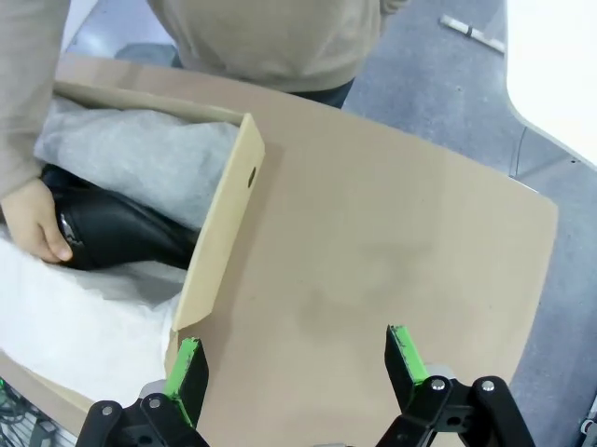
Prompt: Point <235, 230> and the shoe near <121, 234>: which of them is farther from the lens?
Response: Point <235, 230>

Prompt: Tell me the distance between the shoe near <121, 234> and point <43, 86>. In inches, please.
Response: 7.6 inches

Prompt: Let me know the depth of point <497, 329>. In inches, please.
Response: 15.0 inches

Prompt: Distance of point <398, 179> from the lens? In inches, please.
Response: 15.9 inches

